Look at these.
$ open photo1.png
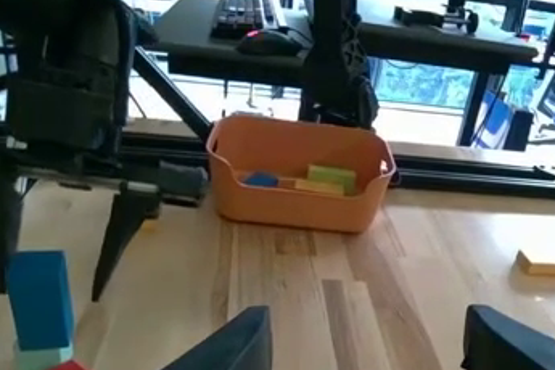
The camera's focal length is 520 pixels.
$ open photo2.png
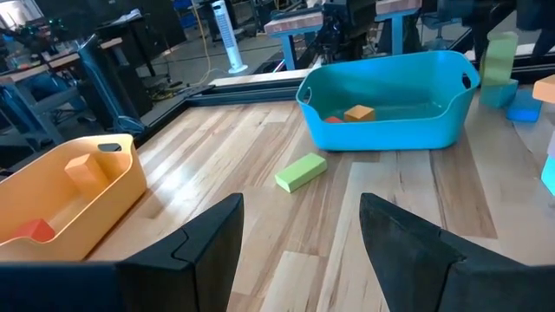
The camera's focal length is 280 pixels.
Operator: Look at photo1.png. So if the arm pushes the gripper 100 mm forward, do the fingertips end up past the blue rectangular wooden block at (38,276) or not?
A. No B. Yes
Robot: A
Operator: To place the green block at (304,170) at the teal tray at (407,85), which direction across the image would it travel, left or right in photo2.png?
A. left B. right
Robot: B
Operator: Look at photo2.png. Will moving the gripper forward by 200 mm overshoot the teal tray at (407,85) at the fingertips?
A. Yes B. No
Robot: B
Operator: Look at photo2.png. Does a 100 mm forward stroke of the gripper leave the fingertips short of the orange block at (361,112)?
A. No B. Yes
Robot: B
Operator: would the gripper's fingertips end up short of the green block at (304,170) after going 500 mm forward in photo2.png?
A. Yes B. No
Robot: B
